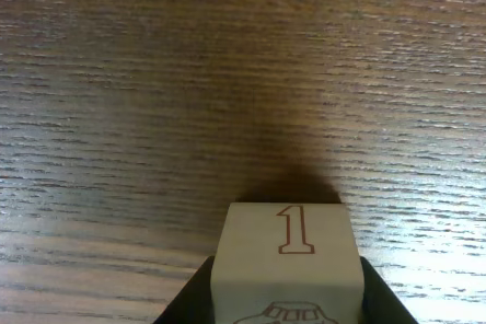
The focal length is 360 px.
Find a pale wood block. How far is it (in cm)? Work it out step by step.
Pixel: (286, 281)
Opposite edges: (211, 273), (361, 273)
Size in pixels = 361 - 211 = 150 px
Physical size ≈ 3.1 cm
Distance from the camera = focal length * physical size / size in pixels = 360 * 3.1 / 150 = 7.4 cm
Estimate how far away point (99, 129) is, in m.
0.09
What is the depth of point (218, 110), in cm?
8.8
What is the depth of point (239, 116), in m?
0.09
